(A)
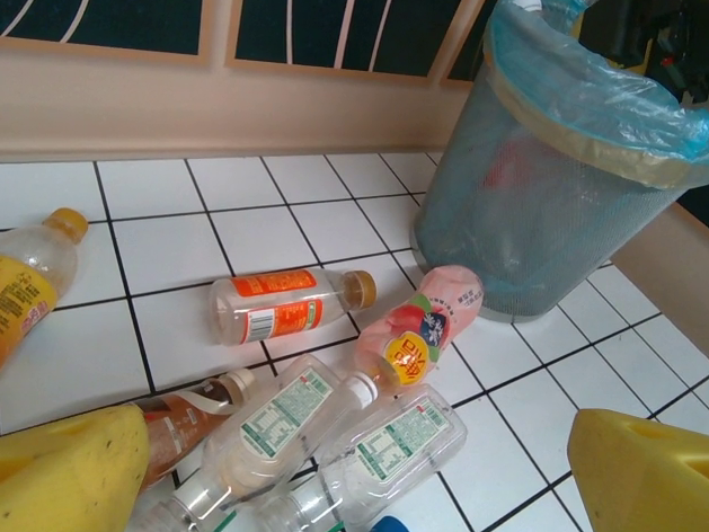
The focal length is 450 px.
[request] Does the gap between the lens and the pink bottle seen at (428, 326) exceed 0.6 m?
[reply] no
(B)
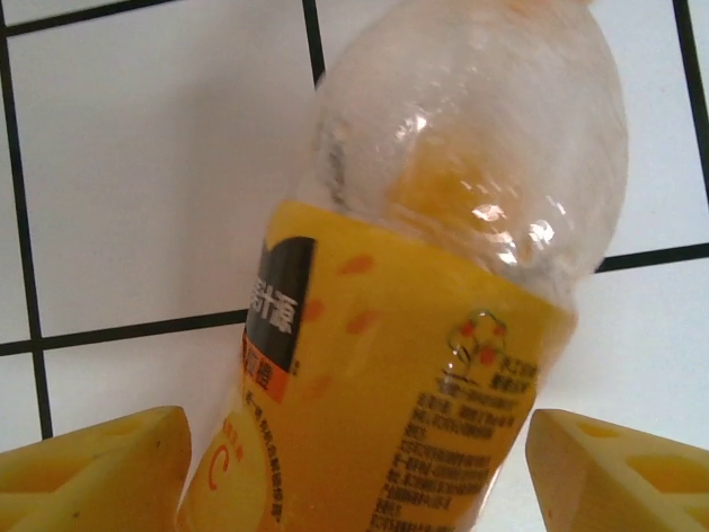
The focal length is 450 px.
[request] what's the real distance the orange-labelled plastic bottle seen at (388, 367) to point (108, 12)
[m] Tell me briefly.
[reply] That's roughly 0.146 m.
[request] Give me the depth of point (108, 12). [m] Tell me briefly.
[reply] I'd say 0.139 m.
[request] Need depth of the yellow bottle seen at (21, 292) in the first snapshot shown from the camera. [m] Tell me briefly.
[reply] Somewhere near 0.315 m.
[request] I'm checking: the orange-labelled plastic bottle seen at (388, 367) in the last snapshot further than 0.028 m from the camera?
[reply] yes
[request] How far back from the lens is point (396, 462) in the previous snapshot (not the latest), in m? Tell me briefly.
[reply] About 0.313 m.
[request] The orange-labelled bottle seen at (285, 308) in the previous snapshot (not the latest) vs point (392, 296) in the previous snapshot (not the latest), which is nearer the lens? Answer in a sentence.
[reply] The closer one is the orange-labelled bottle seen at (285, 308) in the previous snapshot (not the latest).
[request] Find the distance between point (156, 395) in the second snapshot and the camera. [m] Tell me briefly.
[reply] The depth is 0.134 m.
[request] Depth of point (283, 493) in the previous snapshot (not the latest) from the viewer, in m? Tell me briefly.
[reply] 0.331 m, roughly.
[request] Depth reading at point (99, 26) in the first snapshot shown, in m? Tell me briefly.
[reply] Maybe 0.442 m.
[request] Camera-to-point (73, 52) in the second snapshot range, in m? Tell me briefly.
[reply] 0.140 m, roughly.
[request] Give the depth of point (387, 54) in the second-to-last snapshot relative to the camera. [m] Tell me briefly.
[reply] 0.629 m, roughly.
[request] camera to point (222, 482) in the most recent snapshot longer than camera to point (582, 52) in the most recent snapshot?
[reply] no
